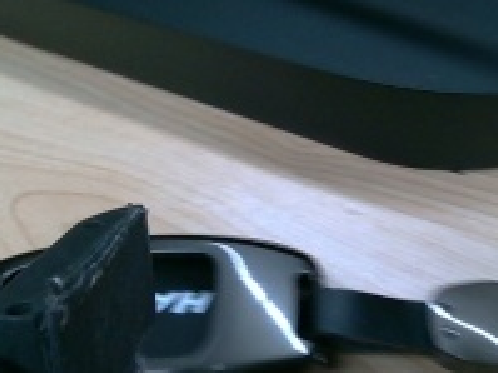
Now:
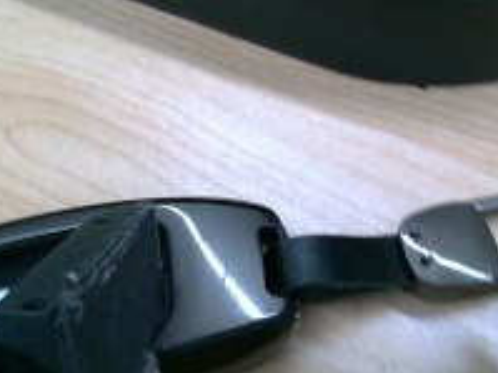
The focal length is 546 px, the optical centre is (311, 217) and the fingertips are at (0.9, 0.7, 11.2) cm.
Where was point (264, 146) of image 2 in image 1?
[303, 237]
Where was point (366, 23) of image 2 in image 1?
[399, 118]
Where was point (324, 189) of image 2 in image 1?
[359, 278]
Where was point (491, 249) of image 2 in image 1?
out of view
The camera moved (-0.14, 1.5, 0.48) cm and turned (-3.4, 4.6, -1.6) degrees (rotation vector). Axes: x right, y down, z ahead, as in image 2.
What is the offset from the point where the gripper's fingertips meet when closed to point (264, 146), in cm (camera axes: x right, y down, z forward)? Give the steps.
Match in image 1: (303, 237)
Lens distortion: small
Corrected for the turn = (303, 237) rotated by (3.4, -4.6, 1.6) degrees = (259, 204)
Shift in y = 204 - 146 = 58 px
Pixels from centre = 204 - 217 = -13 px
Depth = (focal length * move down - pixels from centre * move ahead) / shift = (546 * 1.5 - (-13) * 0.48) / 58 = (819 - (-6.24)) / 58 = 825.24 / 58 = 14.2 cm
Right of the camera = (x - centre x) * depth / focal length = (264 - 311) * 14.2 / 546 = -1.2 cm
Down from the camera = (y - centre y) * depth / focal length = (146 - 217) * 14.2 / 546 = -1.8 cm
Offset = (right, down, depth) - fingertips = (-1.2, -1.8, 14.2) - (0.9, 0.7, 11.2) = (-2.1, -2.5, 3.0) cm
Would closing now pinch that exact spot? no
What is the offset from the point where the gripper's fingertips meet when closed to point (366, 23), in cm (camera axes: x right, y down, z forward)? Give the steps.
Match in image 1: (399, 118)
Lens distortion: small
Corrected for the turn = (399, 118) rotated by (3.4, -4.6, 1.6) degrees = (358, 87)
Shift in y = 87 - 23 = 64 px
Pixels from centre = 87 - 217 = -130 px
Depth = (focal length * move down - pixels from centre * move ahead) / shift = (546 * 1.5 - (-130) * 0.48) / 64 = (819 - (-62.4)) / 64 = 881.4 / 64 = 13.8 cm
Right of the camera = (x - centre x) * depth / focal length = (366 - 311) * 13.8 / 546 = 1.4 cm
Down from the camera = (y - centre y) * depth / focal length = (23 - 217) * 13.8 / 546 = -4.9 cm
Offset = (right, down, depth) - fingertips = (1.4, -4.9, 13.8) - (0.9, 0.7, 11.2) = (0.5, -5.6, 2.6) cm
Would closing now pinch that exact spot? no
